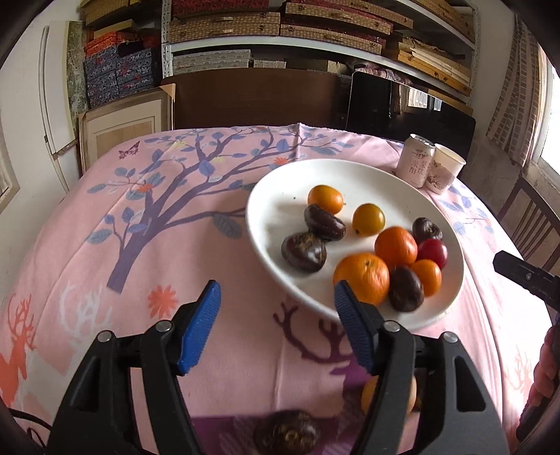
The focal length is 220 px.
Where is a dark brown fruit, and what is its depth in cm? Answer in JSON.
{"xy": [321, 223], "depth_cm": 19.7}
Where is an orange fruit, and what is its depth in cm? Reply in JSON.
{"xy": [366, 274], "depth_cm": 14.2}
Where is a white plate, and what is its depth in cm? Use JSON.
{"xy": [277, 203], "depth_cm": 25.1}
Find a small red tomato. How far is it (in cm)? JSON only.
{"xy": [432, 248], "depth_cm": 17.4}
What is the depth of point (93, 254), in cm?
18.4
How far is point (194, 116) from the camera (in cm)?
90.2
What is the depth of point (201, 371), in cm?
12.6
